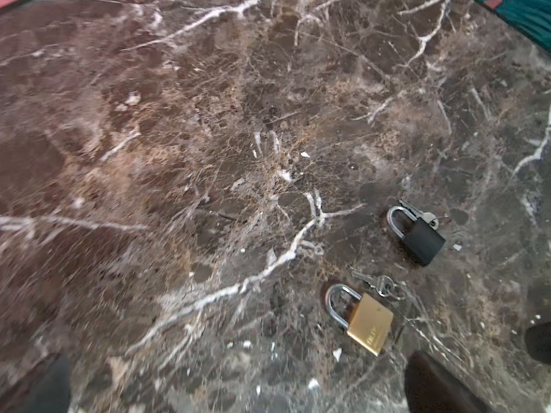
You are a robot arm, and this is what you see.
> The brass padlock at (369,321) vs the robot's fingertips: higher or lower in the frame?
Higher.
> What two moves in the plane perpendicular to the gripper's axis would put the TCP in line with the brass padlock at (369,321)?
10.9 cm right, 13.2 cm down.
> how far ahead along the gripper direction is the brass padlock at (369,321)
13.2 cm.
